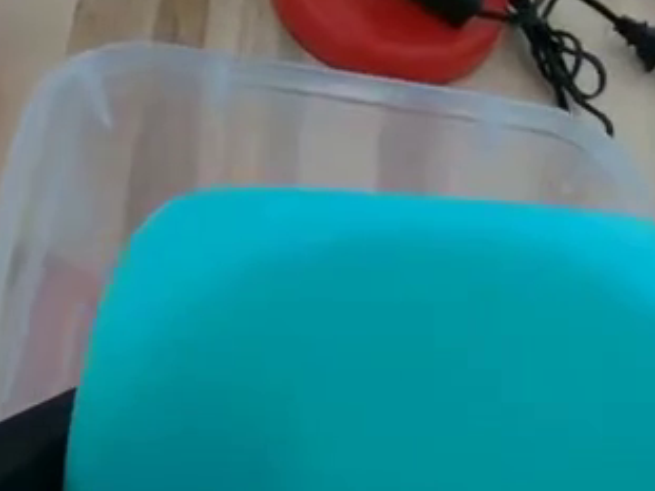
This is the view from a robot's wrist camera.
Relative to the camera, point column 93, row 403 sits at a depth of 7.2 centimeters.
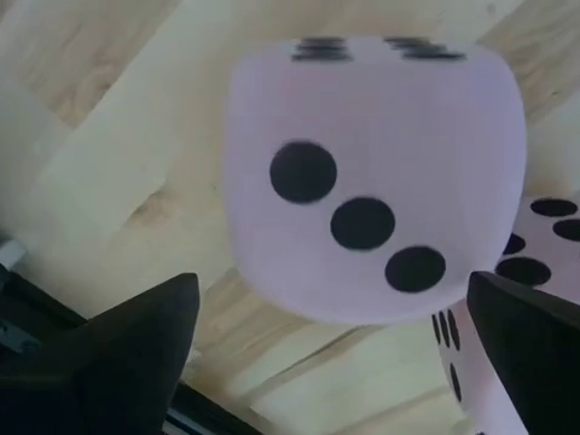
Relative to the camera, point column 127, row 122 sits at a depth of 17.4 centimeters.
